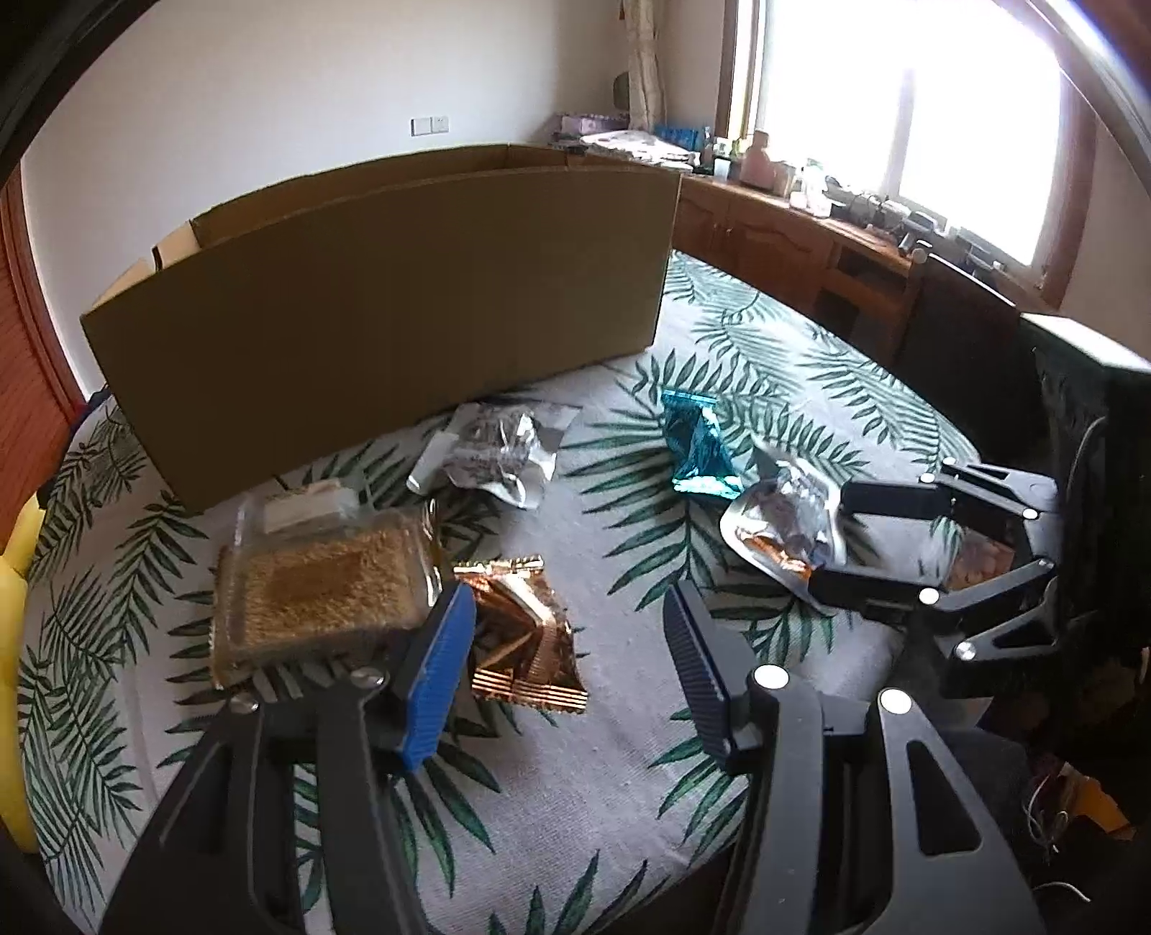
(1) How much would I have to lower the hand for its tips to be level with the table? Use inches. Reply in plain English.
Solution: The tips are 1.1 inches up.
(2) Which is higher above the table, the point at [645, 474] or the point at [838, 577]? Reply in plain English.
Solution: The point at [838, 577] is higher.
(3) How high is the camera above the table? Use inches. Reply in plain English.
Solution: It's 5.7 inches up.
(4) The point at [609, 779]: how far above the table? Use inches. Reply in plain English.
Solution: It's 0.0 inches up.
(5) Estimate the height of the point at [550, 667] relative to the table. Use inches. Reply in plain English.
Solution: Its height is 0.7 inches.
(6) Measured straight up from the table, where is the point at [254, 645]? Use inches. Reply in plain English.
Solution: It's 0.7 inches up.
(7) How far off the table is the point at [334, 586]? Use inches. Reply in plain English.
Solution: Its height is 0.7 inches.
